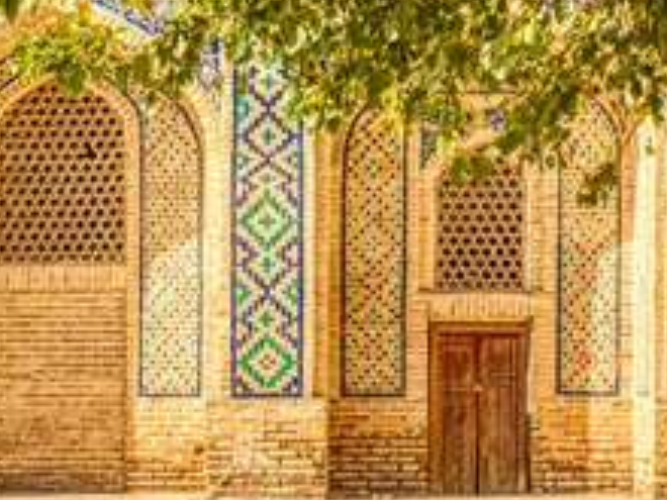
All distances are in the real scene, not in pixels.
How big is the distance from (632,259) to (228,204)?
2.84 m

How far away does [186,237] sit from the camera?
1264 cm

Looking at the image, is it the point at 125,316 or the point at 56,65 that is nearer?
the point at 56,65

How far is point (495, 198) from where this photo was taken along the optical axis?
12791mm

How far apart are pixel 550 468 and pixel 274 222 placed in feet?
8.52

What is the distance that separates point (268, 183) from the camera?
1209cm

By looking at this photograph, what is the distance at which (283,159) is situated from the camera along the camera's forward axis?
12085 millimetres

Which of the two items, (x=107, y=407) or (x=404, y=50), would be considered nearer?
(x=404, y=50)

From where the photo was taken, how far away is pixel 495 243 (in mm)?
12775

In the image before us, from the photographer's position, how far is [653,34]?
816 cm

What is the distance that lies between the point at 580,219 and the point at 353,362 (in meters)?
1.89

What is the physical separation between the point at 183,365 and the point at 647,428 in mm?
3202

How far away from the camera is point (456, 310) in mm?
12632

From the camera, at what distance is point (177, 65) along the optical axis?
7.04 metres

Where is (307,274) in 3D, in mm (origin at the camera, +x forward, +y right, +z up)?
(12077, -175, -161)

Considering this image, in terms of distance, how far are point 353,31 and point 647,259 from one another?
586 cm

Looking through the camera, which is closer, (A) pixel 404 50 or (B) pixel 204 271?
(A) pixel 404 50

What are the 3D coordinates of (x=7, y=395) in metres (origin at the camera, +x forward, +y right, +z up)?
(12.77, -2.33, -1.04)

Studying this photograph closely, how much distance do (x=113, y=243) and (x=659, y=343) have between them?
3.88 meters

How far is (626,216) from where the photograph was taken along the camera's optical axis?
41.3ft

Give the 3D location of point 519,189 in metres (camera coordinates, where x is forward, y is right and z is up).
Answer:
(12.74, 1.32, 0.43)
